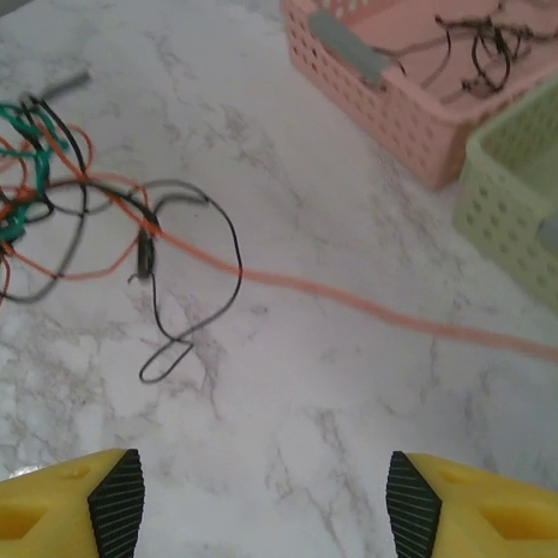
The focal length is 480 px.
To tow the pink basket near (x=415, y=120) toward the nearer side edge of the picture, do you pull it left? no
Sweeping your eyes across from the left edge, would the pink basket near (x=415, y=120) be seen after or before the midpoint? after
